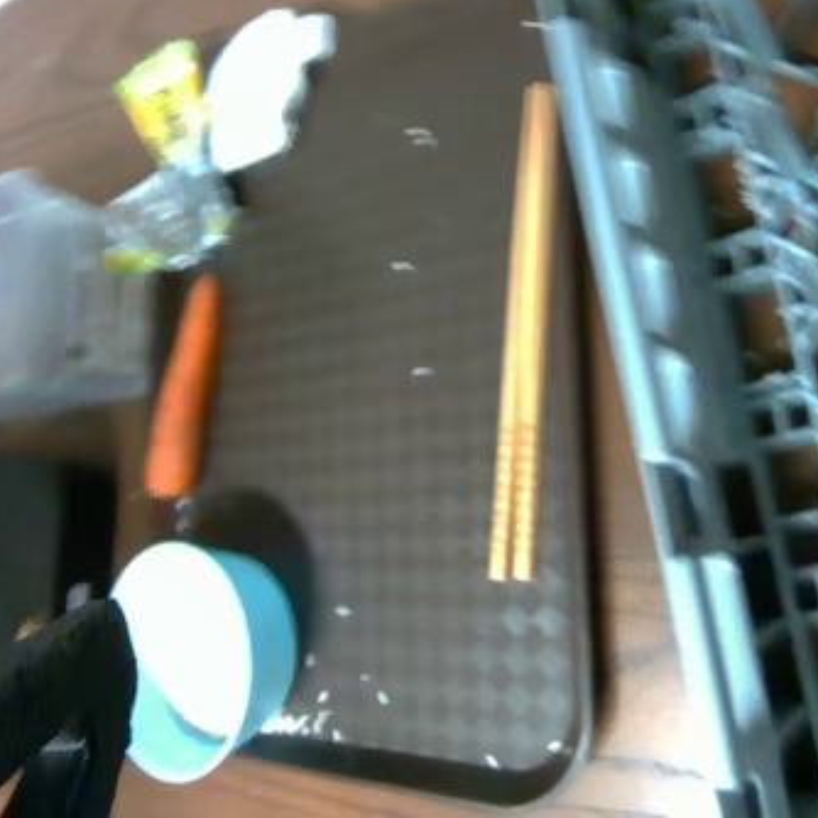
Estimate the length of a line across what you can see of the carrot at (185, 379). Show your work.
Real size: about 13.6 cm
Opposite edges: (168, 497), (202, 274)
Apparent size = sqrt((202 - 168)^2 + (497 - 274)^2) = 226 px
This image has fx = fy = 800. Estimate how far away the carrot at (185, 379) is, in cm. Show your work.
Depth = focal length * real size / apparent size = 800 * 13.6 / 226 = 48.1 cm
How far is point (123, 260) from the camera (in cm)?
48.0
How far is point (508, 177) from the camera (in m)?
0.400
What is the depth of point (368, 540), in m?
0.419
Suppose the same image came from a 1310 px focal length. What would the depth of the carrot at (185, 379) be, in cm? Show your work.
Depth = focal length * real size / apparent size = 1310 * 13.6 / 226 = 78.8 cm
